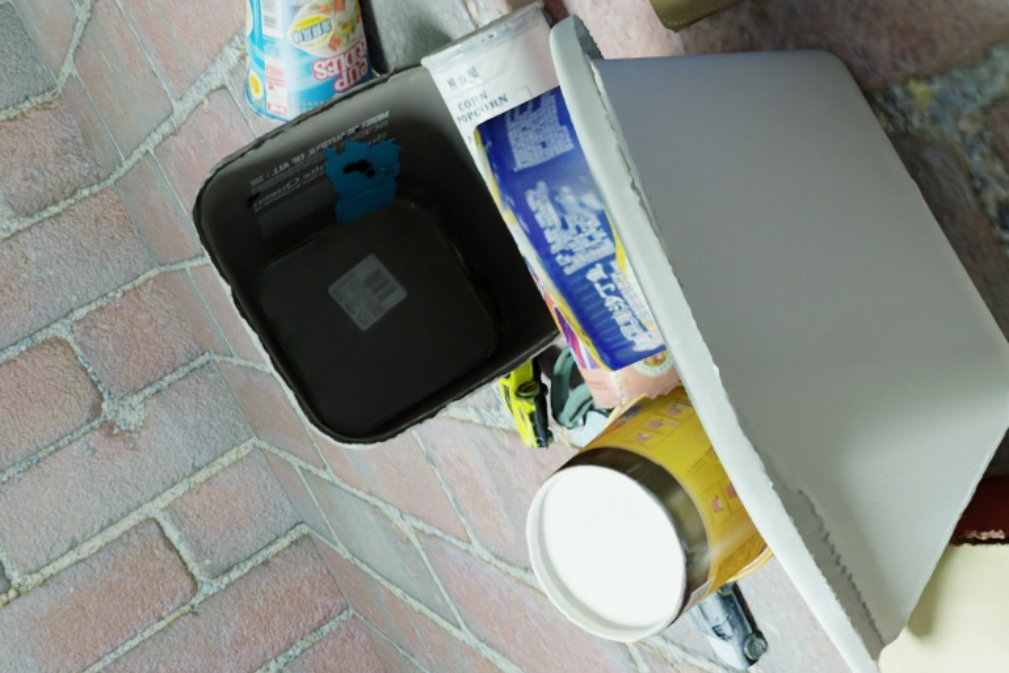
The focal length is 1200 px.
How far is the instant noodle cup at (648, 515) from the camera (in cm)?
63.9
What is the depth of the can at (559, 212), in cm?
52.1
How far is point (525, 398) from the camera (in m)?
0.84
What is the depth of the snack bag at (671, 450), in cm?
79.4
